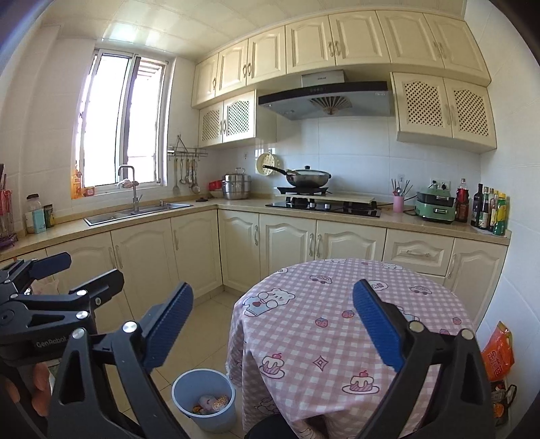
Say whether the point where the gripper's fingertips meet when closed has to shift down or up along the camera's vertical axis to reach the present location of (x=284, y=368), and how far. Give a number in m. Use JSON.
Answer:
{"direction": "down", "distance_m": 0.187}

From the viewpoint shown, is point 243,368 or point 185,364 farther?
point 185,364

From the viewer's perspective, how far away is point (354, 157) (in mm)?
1521

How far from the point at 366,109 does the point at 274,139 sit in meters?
0.894

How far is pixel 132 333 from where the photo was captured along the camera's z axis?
0.215ft

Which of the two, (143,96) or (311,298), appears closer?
(311,298)

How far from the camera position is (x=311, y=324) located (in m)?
0.383

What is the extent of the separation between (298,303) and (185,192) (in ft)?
6.055

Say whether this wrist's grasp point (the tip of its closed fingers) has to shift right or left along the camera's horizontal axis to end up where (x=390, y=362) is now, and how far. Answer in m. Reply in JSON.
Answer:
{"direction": "right", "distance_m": 0.053}

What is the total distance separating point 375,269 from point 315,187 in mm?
946

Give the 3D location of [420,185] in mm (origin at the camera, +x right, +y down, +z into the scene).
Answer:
(1129, -308, 1273)

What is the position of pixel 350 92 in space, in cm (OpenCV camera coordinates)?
(47.3, -80.7, 100.5)

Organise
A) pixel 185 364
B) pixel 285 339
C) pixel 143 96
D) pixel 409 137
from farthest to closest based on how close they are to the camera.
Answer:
pixel 143 96
pixel 409 137
pixel 185 364
pixel 285 339

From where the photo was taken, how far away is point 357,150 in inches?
59.07

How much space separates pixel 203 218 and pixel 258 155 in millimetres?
896

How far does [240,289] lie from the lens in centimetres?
166.1

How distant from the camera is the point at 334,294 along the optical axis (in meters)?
0.490

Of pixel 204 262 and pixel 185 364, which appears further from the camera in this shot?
pixel 204 262

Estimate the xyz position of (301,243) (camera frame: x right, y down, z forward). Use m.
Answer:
(0.184, 0.107, 1.283)

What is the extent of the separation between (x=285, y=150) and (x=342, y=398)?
6.209ft

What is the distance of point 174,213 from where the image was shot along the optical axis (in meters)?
1.281

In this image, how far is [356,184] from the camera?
5.109 ft

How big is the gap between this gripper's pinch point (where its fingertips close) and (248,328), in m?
0.297

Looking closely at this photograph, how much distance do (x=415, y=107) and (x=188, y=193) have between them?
6.920 ft

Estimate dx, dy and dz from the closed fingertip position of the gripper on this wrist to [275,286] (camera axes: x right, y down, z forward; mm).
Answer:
(9, 124, 410)

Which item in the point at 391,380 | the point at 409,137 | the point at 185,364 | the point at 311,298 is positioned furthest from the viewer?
the point at 409,137

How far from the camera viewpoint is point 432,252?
858 millimetres
